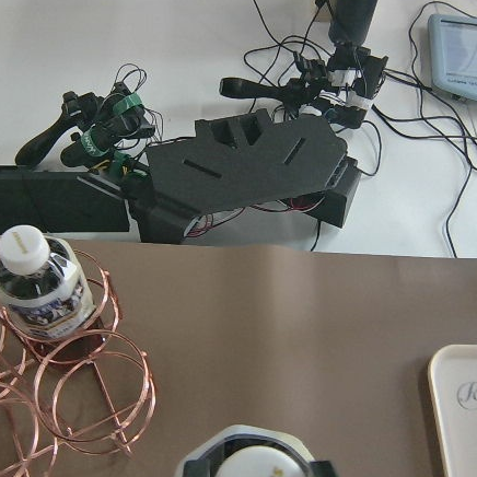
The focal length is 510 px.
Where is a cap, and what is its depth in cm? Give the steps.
Pixel: (22, 245)
Edge pixels: (23, 225), (23, 275)
Size in pixels = 275 - 225 = 50 px
Physical size ≈ 3.2 cm
Distance = focal length · physical size / size in pixels = 510 · 3.2 / 50 = 32.6 cm
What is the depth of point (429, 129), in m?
0.77
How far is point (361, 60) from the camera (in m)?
0.67
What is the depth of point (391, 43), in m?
0.86
